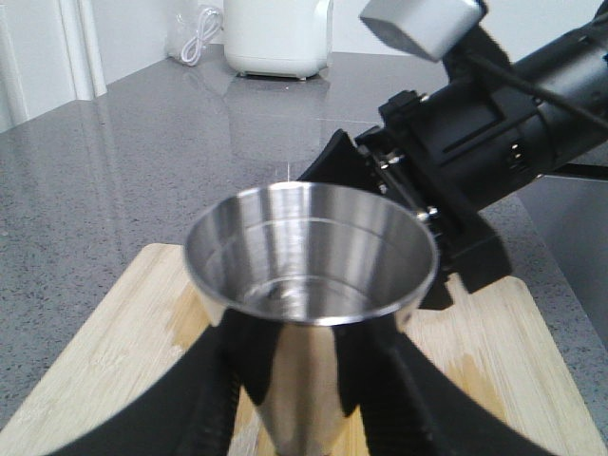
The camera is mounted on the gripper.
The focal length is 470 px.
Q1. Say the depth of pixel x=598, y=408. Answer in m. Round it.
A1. 0.26 m

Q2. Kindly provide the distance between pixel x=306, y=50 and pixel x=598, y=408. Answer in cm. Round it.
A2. 75 cm

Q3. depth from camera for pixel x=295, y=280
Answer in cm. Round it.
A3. 11 cm

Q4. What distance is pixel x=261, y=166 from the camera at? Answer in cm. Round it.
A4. 55 cm

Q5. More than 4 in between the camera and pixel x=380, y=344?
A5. no

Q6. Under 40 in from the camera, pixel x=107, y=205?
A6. yes

